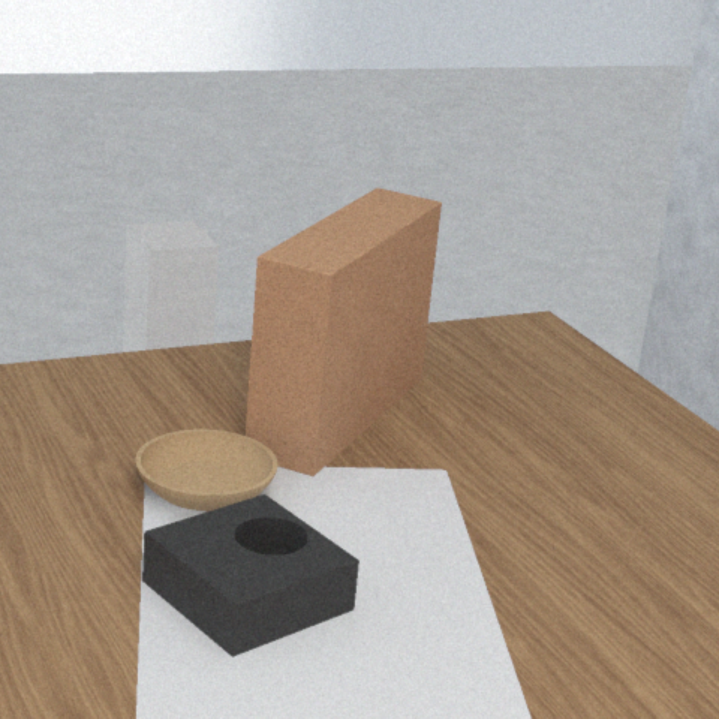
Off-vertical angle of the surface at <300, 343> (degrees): 0
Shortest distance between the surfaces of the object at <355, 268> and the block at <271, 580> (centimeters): 9.6
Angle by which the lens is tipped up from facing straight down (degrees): 67
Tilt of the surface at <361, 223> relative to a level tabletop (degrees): 0
